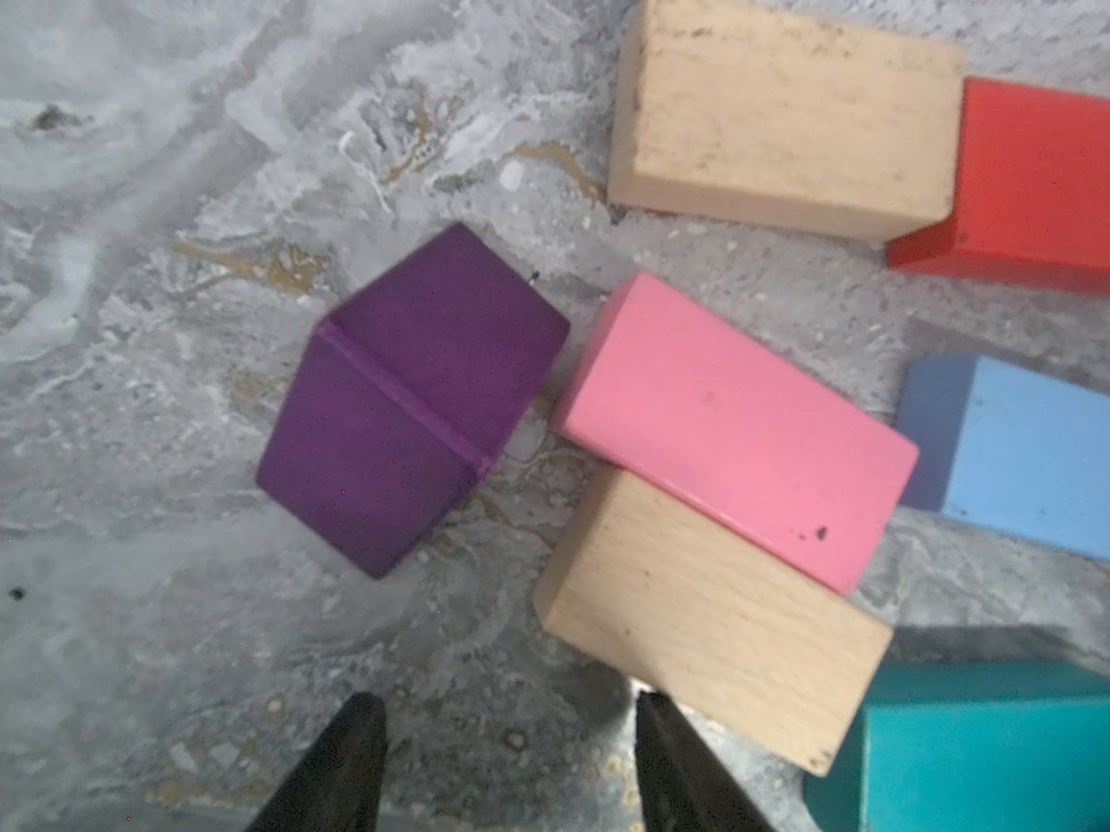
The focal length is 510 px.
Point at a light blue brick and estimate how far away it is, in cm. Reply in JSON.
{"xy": [1050, 463], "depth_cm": 9.6}
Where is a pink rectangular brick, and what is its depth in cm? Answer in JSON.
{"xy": [683, 399], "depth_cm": 8.5}
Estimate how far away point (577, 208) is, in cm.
9.8
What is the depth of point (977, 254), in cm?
9.3
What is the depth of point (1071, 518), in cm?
9.7
